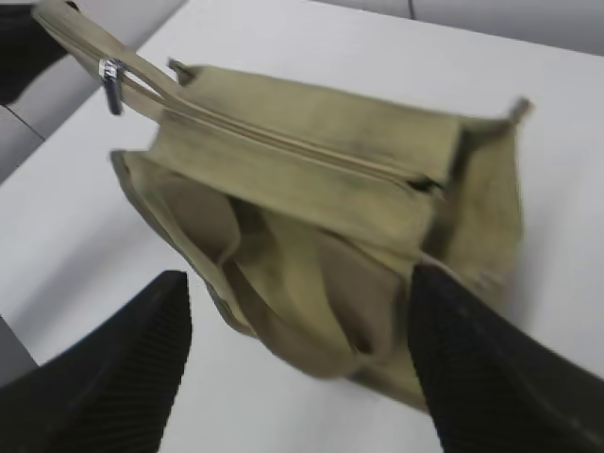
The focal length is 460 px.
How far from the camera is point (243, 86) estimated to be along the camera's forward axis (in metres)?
0.309

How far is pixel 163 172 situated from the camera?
302 mm

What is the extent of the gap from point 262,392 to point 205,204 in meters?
0.185

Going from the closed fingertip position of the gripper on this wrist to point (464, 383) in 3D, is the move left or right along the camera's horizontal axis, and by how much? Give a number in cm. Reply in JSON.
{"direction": "right", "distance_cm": 3.1}

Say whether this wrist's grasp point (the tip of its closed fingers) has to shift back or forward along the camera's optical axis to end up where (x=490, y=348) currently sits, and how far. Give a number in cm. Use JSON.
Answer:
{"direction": "back", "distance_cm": 4.1}

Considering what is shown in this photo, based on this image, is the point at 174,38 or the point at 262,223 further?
the point at 174,38

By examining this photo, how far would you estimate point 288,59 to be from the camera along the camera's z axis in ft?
1.924

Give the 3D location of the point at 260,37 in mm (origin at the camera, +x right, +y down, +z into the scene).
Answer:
(-58, -232, 628)

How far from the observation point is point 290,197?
0.258m

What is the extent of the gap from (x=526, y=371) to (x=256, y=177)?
212mm

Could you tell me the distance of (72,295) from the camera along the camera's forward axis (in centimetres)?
51.8

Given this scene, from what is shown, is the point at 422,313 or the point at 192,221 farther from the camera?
the point at 192,221

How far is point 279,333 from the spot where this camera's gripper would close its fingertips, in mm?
223

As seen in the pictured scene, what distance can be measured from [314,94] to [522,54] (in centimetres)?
28.9

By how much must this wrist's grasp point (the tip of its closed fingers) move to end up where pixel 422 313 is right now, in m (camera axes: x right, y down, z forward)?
(0.029, -0.001, -0.013)

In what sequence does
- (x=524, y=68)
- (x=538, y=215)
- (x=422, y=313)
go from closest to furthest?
1. (x=422, y=313)
2. (x=538, y=215)
3. (x=524, y=68)

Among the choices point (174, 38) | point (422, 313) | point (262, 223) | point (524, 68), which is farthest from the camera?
point (174, 38)

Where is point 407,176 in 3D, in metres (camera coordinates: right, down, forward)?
(0.053, -0.017, 0.240)

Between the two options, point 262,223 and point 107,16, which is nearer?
point 262,223

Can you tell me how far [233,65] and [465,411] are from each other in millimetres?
593

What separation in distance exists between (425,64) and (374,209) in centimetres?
32.3

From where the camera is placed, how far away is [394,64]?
52.3 centimetres

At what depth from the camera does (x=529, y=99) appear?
1.445 ft

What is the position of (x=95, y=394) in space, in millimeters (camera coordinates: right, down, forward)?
(-31, 27, 69)

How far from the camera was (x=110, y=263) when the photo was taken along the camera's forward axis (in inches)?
20.55

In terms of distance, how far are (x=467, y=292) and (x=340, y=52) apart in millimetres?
505

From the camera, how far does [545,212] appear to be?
0.382m
